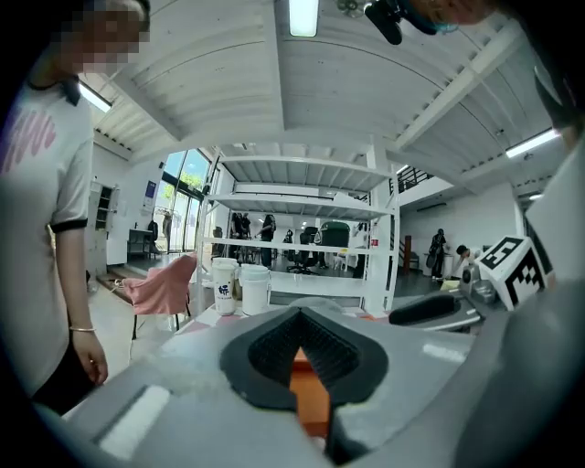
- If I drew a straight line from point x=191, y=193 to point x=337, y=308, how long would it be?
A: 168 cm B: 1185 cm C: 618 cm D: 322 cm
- C: 618 cm
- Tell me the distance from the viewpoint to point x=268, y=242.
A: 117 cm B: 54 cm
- A: 117 cm
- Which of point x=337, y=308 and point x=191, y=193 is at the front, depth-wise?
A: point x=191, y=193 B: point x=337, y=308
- B: point x=337, y=308
